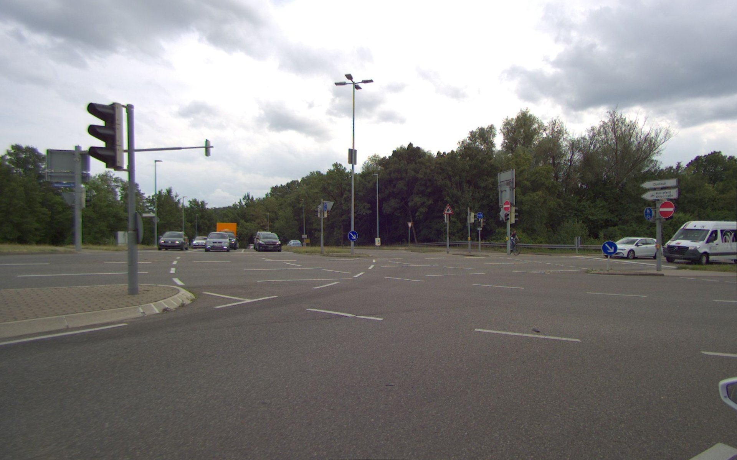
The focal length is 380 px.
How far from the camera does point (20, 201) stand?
177 feet

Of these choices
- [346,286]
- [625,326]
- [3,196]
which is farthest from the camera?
[3,196]

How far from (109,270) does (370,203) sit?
4444cm

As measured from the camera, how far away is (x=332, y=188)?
49574mm

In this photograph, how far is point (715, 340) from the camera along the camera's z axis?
5.46m

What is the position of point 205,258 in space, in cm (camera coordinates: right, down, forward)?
(-718, 107, 1631)

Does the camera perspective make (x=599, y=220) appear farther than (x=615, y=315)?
Yes

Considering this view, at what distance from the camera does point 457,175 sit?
146 ft

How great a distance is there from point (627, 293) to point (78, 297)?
1197cm

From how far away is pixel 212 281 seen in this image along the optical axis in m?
9.70

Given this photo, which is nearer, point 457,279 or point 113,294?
point 113,294

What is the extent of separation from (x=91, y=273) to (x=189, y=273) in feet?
8.05

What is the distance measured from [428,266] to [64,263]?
13163mm

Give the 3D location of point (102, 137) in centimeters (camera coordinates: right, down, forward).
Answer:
(-494, -169, 695)

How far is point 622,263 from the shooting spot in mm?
20578

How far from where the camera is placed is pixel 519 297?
27.8ft

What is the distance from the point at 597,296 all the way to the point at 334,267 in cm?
863

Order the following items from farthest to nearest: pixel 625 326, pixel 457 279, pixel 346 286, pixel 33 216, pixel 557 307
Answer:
1. pixel 33 216
2. pixel 457 279
3. pixel 346 286
4. pixel 557 307
5. pixel 625 326

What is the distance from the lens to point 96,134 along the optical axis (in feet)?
22.6

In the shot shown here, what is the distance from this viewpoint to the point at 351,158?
22.8 meters

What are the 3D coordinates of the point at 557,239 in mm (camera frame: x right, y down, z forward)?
(20698, 701, 41897)

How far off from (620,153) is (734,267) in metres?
41.0
